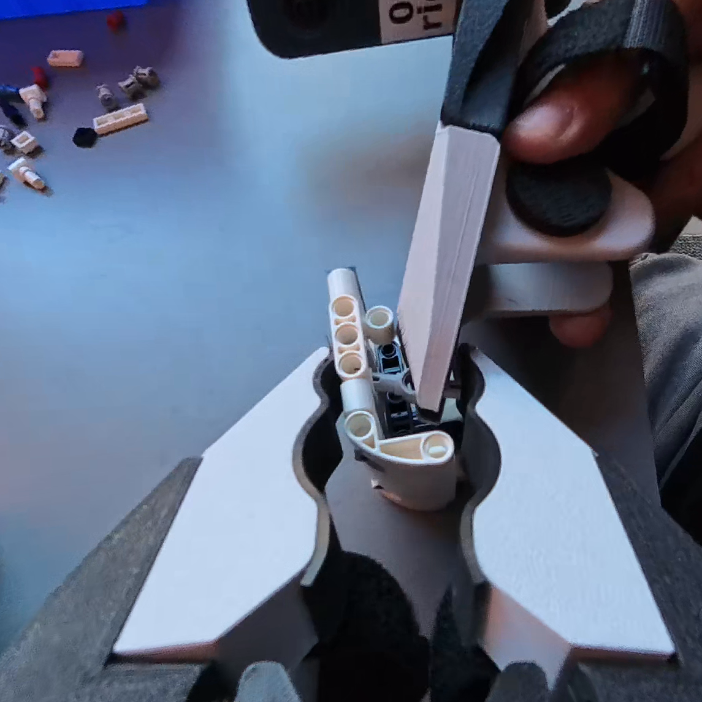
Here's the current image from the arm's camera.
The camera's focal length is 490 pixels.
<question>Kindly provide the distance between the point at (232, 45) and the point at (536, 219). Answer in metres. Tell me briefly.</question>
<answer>The point at (232, 45) and the point at (536, 219) sit about 0.221 m from each other.</answer>
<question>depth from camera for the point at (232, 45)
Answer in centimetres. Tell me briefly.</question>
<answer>Looking through the camera, the point at (232, 45) is about 27.6 cm away.</answer>
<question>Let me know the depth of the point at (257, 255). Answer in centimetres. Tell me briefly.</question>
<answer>The point at (257, 255) is at a depth of 21.1 cm.</answer>
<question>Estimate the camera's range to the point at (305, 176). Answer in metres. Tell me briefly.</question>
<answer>The point at (305, 176) lies at roughly 0.227 m from the camera.</answer>
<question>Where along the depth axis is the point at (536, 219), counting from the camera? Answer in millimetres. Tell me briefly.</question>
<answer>The point at (536, 219) lies at roughly 120 mm from the camera.</answer>
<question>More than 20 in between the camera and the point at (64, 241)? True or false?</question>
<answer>False.</answer>
